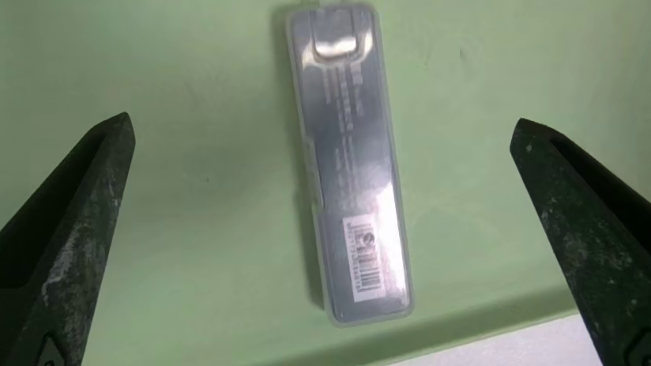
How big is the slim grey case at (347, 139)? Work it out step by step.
Real size ~ 12.3 cm
Opposite edges: (329, 5), (373, 320)
Size in pixels = sqrt((373 - 329)**2 + (320 - 5)**2) = 318 px
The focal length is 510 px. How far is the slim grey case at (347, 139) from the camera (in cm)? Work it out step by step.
Distance from the camera = focal length * real size / size in pixels = 510 * 12.3 / 318 = 19.7 cm
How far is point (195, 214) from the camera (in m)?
0.209
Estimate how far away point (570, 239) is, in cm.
9.6
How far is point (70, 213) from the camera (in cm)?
8.6
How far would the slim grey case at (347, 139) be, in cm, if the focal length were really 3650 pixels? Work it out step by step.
Distance from the camera = focal length * real size / size in pixels = 3650 * 12.3 / 318 = 141.2 cm
